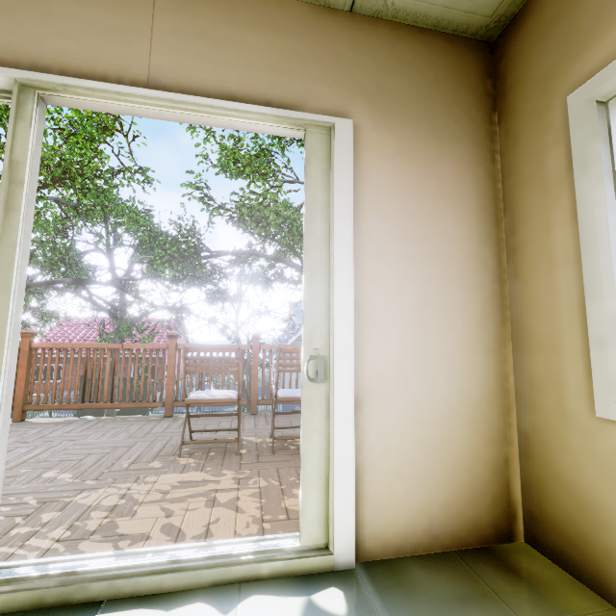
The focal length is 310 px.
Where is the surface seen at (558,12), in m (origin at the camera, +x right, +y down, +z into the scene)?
(1.19, -1.40, 1.46)

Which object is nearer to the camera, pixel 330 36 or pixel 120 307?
pixel 330 36

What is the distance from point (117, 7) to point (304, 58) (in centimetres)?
91

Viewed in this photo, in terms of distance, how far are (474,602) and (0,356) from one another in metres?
2.08

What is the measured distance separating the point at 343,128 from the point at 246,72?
1.82 ft

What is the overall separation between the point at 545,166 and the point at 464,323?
2.80 ft

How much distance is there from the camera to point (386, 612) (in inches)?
44.6

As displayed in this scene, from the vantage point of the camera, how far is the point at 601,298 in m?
1.23

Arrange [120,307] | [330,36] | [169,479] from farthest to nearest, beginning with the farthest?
[120,307] > [169,479] > [330,36]

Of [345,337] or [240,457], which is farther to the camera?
[240,457]

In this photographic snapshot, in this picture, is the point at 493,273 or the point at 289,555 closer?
the point at 289,555

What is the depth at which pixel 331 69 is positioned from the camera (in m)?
1.64

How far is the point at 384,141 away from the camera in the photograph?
5.42 ft

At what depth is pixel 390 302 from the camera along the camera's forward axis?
1.56 meters

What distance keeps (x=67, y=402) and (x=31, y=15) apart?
12.8 feet

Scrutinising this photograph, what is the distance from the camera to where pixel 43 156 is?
8.88m

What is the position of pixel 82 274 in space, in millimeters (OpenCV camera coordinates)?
(-11502, -1692, 15695)

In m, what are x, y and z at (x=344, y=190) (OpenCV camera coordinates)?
(0.18, -0.59, 1.54)

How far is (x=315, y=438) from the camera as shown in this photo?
1.41 m

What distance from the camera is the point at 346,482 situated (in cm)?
139

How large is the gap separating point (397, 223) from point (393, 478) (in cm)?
126

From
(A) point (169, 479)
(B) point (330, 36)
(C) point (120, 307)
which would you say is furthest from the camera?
(C) point (120, 307)

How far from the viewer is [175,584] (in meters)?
1.22
